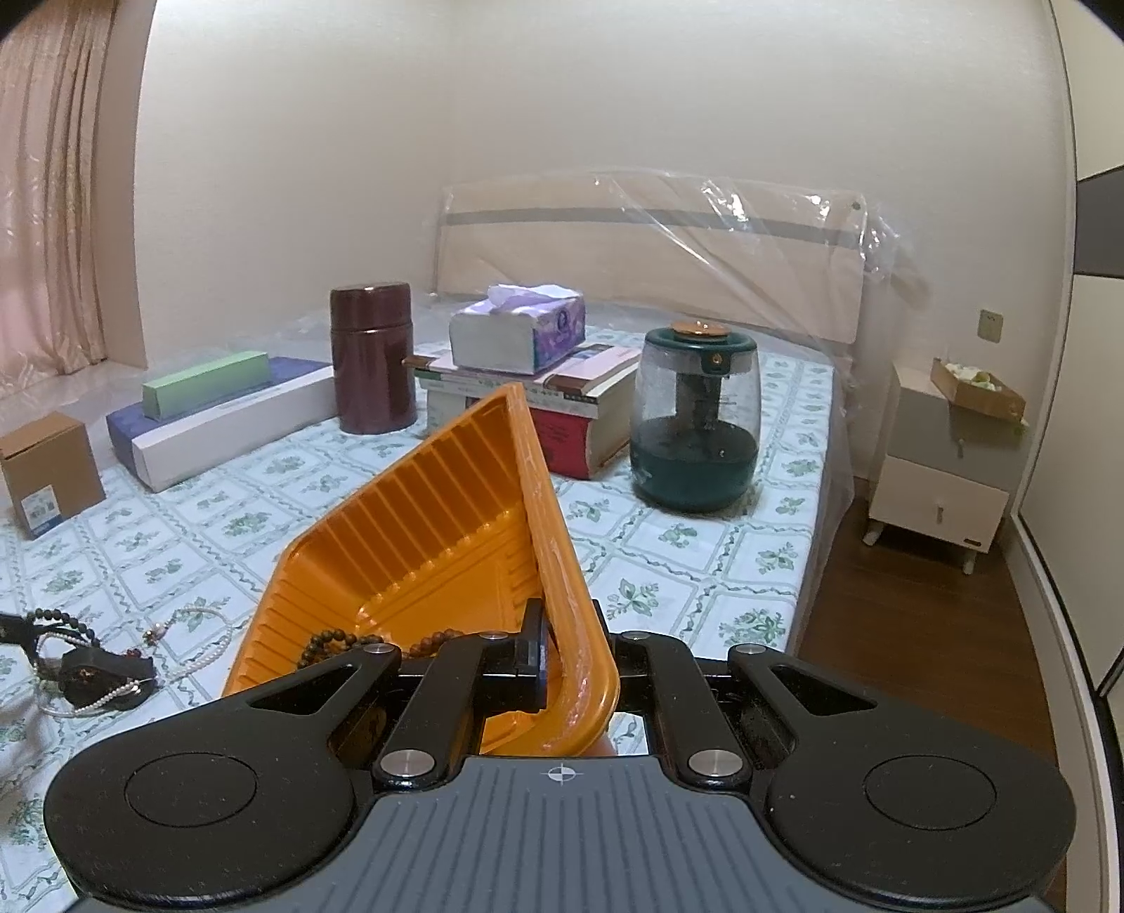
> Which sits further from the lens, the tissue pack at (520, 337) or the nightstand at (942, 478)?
The nightstand.
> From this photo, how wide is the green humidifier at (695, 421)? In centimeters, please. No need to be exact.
12cm.
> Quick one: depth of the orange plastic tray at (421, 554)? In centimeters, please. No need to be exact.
34cm.
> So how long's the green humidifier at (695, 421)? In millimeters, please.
165mm.
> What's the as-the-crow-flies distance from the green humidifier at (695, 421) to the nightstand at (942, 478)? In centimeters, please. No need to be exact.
111cm.
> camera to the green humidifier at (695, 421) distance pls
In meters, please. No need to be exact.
0.44m.
